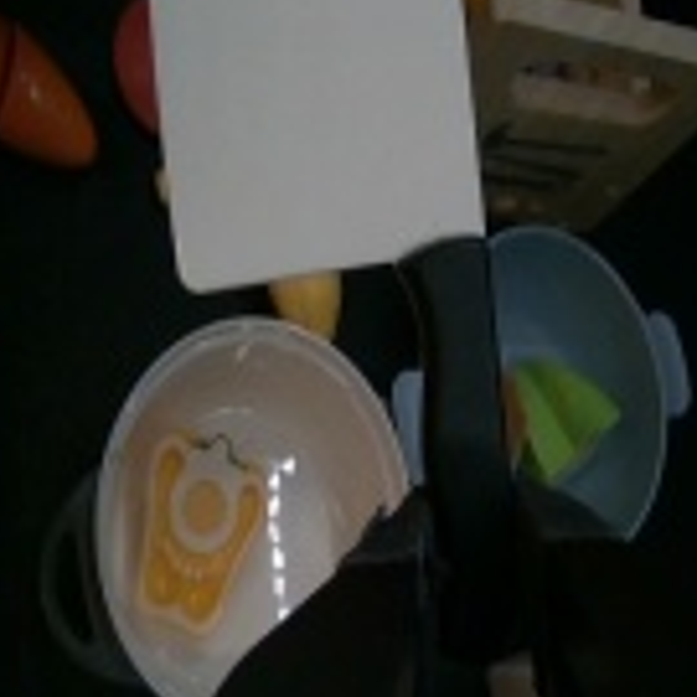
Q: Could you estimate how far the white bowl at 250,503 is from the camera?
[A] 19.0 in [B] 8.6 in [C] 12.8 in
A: C
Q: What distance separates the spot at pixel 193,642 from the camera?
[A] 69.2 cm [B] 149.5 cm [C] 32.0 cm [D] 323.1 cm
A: C
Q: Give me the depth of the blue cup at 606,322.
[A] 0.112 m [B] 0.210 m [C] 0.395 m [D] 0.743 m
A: C
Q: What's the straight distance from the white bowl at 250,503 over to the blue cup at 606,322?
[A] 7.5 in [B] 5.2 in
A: A
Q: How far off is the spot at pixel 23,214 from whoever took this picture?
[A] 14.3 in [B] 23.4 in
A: A
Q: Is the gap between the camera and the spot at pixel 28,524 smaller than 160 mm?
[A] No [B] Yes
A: A
